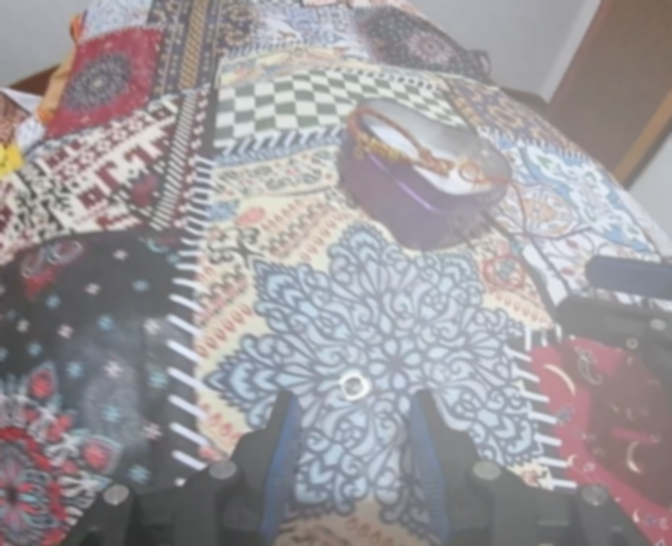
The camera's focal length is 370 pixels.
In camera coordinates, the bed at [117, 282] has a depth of 134 mm.
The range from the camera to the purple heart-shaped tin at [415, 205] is 159 mm.
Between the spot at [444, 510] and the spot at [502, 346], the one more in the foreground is the spot at [444, 510].
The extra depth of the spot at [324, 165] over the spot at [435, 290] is 54 mm.
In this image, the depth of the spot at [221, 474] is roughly 71 mm.
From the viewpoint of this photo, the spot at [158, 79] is 419 mm away.
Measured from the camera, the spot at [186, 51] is 448 mm away.
